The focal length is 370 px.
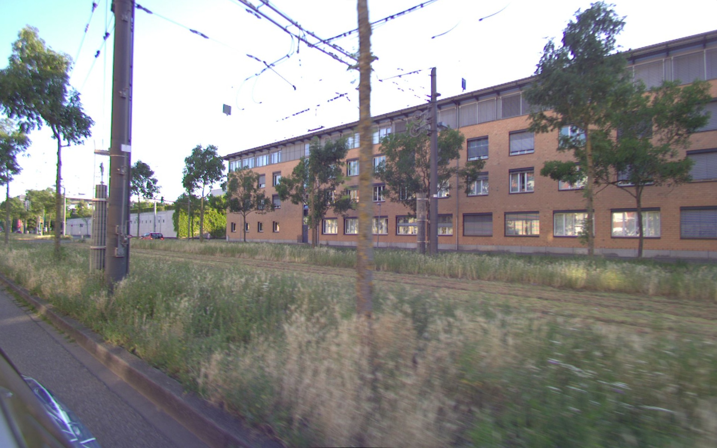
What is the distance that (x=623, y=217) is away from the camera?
2663cm

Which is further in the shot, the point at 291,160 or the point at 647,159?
the point at 291,160

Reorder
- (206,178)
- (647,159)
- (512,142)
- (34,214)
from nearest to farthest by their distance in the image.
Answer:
(647,159)
(206,178)
(512,142)
(34,214)

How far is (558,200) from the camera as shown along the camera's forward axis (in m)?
28.9

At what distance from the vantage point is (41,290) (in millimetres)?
7602

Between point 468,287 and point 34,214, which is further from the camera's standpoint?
point 34,214

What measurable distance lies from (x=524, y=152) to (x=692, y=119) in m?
17.1

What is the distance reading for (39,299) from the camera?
7539mm

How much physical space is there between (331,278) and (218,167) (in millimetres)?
19902

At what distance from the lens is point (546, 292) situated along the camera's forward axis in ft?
31.1

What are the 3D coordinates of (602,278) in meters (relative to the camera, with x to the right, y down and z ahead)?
(6.32, 1.38, 9.45)

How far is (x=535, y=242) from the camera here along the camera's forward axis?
2983cm

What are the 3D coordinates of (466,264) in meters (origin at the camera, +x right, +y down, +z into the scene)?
(3.75, 1.35, 12.30)

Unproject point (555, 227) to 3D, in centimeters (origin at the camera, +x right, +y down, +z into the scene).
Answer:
(1588, 34, 2923)

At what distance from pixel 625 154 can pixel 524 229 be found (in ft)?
45.4

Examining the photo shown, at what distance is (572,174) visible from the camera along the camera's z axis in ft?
68.3

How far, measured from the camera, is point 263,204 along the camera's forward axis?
46.8m

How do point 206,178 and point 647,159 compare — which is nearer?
point 647,159

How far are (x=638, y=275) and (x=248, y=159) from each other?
54921mm

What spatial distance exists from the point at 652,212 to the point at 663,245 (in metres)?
2.27

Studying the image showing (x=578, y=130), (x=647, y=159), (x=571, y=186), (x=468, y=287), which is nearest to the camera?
(x=468, y=287)

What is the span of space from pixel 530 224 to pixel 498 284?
73.7 feet

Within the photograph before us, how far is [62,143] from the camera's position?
12.6 m
